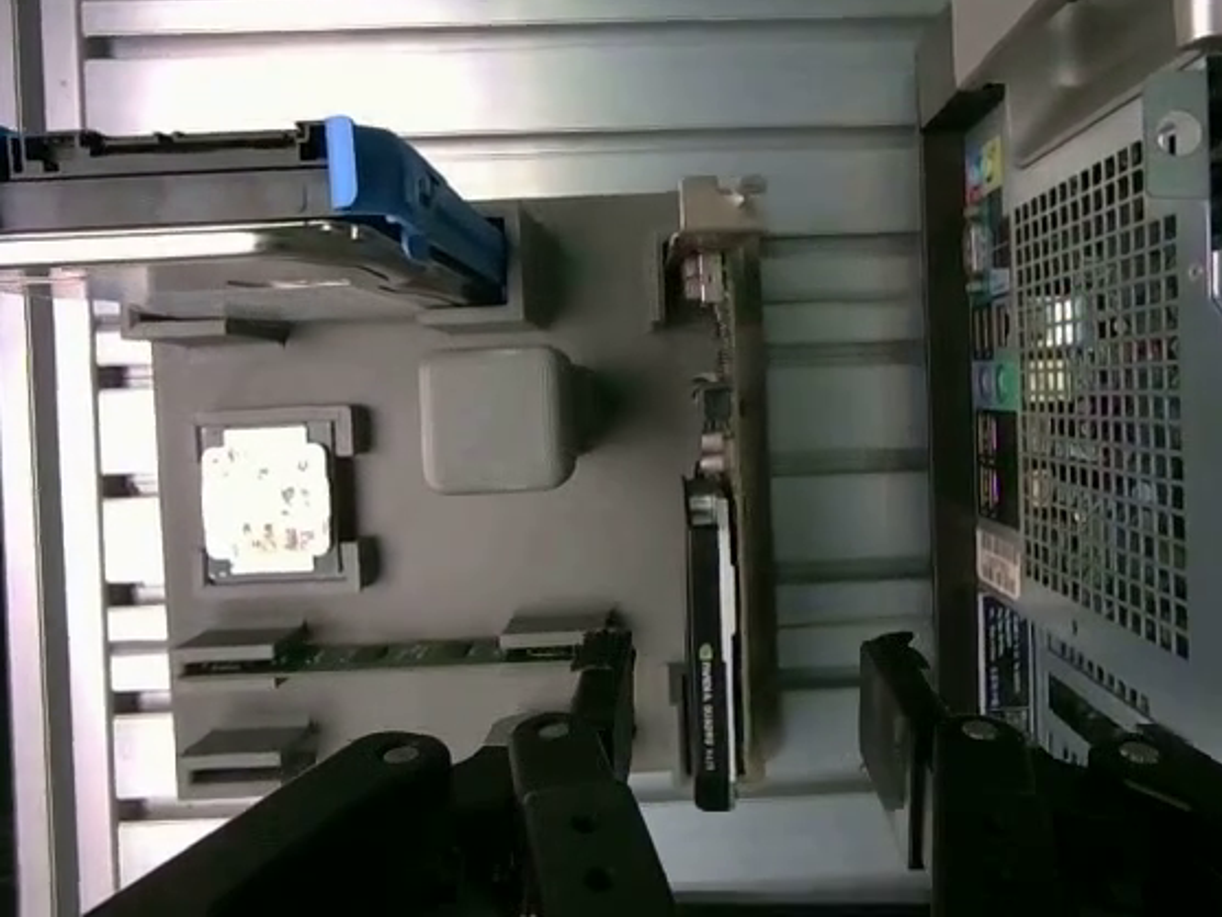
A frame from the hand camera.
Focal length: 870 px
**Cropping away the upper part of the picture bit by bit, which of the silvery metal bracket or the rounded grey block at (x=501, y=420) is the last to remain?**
The rounded grey block.

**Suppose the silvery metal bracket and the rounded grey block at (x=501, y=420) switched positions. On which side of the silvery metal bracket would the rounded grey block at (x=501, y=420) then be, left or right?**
Right.

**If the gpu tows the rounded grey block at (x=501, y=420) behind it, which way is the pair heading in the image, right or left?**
Right.

